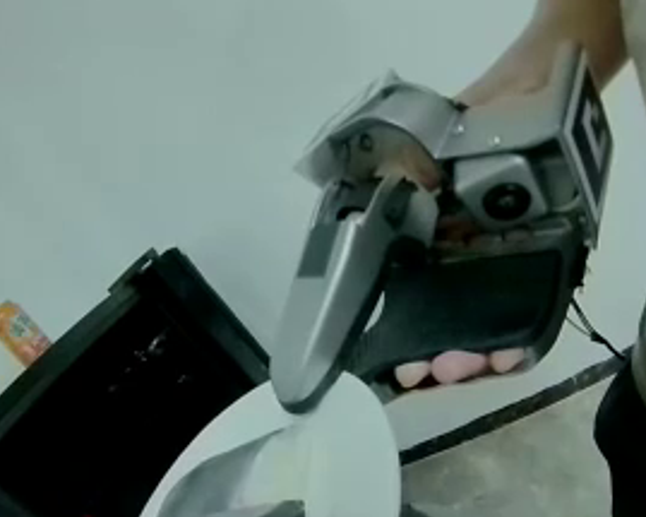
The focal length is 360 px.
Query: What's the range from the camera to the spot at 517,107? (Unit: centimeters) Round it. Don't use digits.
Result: thirteen centimetres
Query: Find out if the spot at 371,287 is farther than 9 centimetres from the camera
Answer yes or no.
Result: yes
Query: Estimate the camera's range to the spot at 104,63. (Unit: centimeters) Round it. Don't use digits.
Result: seventy-five centimetres
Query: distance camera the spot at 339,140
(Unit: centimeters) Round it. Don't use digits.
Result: eighteen centimetres
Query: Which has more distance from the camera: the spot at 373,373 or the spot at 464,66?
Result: the spot at 464,66
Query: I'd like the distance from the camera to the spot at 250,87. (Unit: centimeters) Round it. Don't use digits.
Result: seventy-seven centimetres
